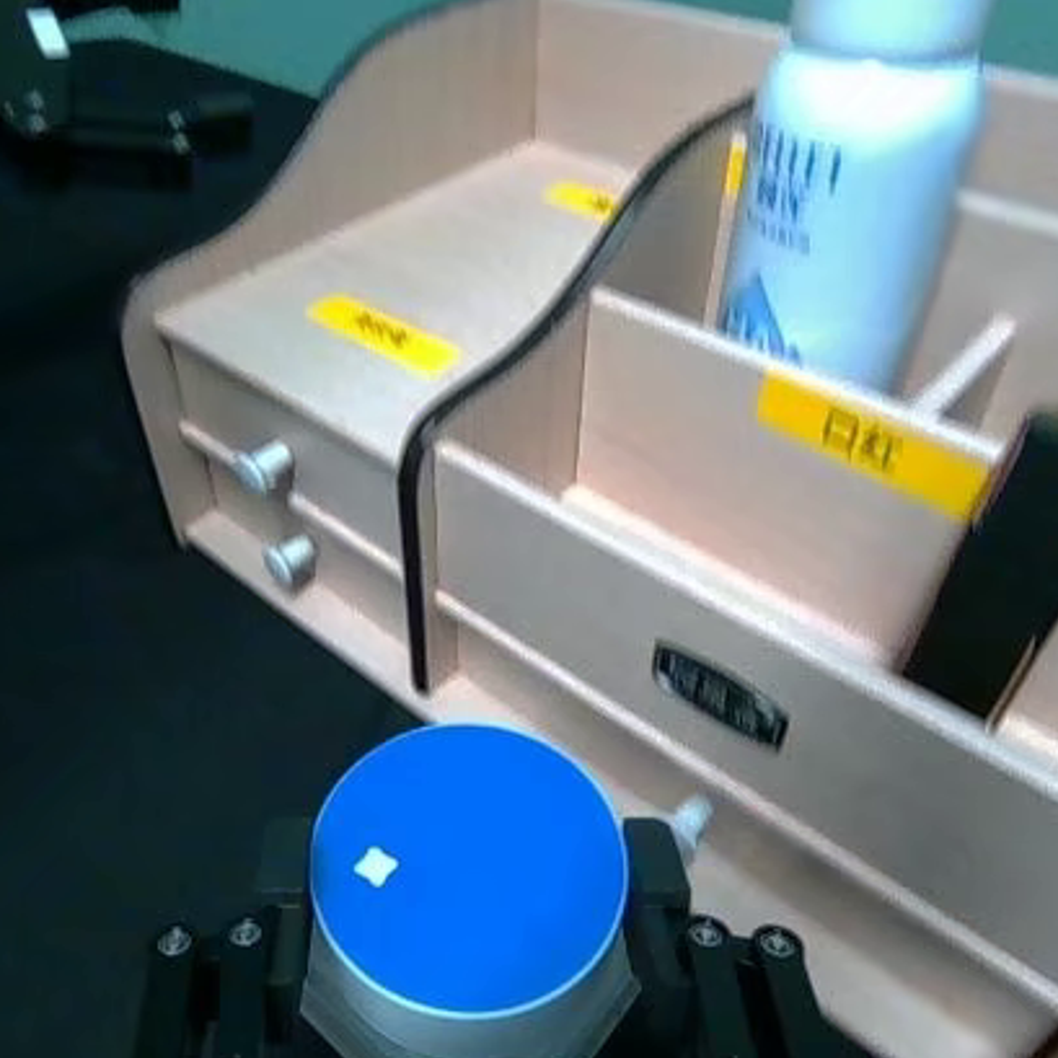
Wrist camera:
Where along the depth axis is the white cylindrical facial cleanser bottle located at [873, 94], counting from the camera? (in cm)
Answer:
18.9 centimeters.
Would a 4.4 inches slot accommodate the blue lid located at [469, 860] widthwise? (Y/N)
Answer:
Y
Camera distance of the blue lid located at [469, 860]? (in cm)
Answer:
Somewhere near 15.1 centimeters.
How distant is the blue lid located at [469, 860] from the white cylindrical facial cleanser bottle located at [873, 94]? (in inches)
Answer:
Straight line: 6.2 inches.
